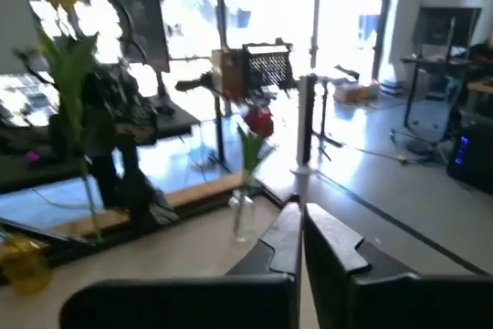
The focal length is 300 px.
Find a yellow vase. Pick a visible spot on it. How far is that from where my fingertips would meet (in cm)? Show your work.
Where the fingertips would meet: at (307, 215), depth: about 10.9 cm
Yellow vase: at (22, 260), depth: about 60.0 cm
Forward = object depth - fingertip depth = 60.0 - 10.9 = 49.1 cm
Right of the fingertips: about -53.5 cm
Down from the fingertips: about 17.9 cm
Distance = sqrt(forward^2 + right^2 + down^2) = sqrt(49.1^2 + (-53.5)^2 + 17.9^2) = 74.8 cm
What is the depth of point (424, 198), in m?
2.50
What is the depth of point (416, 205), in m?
2.42
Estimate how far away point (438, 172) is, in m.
2.93
